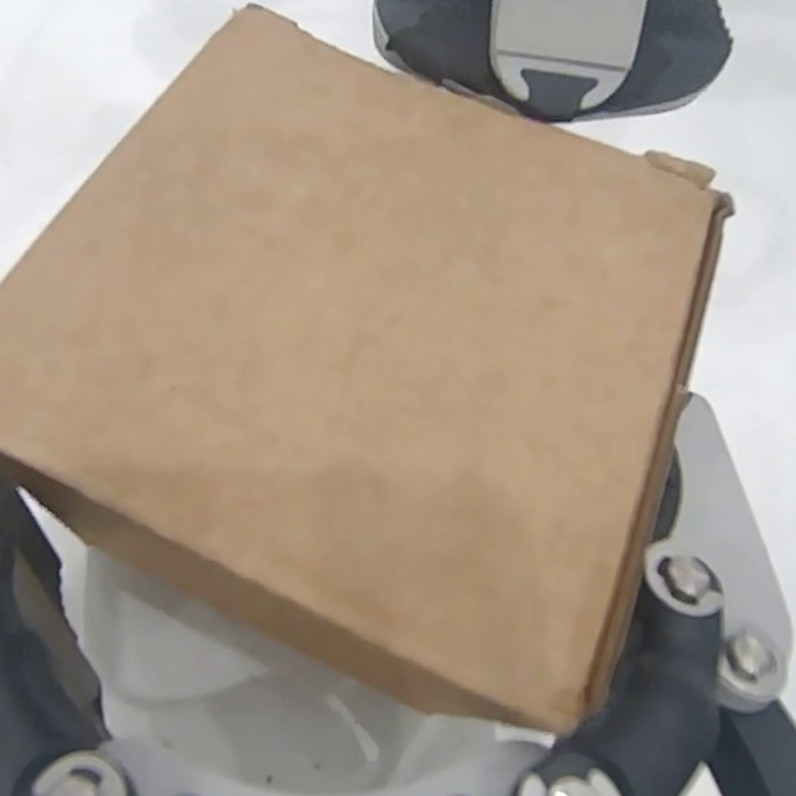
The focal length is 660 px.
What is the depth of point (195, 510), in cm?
7.4
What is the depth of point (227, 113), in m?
0.099
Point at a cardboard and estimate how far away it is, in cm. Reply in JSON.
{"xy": [351, 354], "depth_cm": 8.4}
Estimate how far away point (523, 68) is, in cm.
10.3
